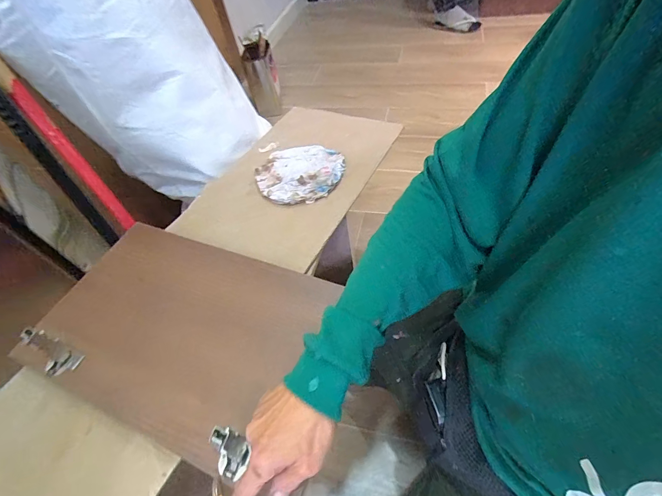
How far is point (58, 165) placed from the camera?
670mm

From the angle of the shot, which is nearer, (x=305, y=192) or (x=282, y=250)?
(x=282, y=250)

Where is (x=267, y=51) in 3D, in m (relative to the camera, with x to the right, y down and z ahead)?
(-0.263, -0.816, 1.378)

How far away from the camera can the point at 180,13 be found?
69.9cm

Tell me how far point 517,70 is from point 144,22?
65.3 centimetres

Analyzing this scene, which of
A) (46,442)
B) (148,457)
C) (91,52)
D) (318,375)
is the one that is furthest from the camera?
(91,52)

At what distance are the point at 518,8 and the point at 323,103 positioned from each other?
4.950 feet

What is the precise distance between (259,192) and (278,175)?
5.2 cm

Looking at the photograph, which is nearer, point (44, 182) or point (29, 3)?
point (29, 3)

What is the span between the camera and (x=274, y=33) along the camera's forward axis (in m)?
2.06

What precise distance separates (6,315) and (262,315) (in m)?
0.80

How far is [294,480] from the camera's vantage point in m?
0.30

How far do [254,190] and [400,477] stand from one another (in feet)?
2.03

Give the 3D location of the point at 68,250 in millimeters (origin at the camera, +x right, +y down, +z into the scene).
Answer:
(-699, 7, 887)

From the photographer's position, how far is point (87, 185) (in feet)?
2.29

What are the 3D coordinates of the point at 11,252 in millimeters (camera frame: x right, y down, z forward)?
(-765, 11, 796)

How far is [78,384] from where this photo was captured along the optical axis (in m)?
0.45

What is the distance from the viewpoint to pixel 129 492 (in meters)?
0.44

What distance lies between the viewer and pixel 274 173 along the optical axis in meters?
0.68

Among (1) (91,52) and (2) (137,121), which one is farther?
(2) (137,121)

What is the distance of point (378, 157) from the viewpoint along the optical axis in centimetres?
69.9

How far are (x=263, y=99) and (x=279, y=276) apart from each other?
1150 millimetres

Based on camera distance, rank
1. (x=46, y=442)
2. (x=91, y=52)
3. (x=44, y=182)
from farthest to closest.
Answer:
(x=44, y=182)
(x=91, y=52)
(x=46, y=442)
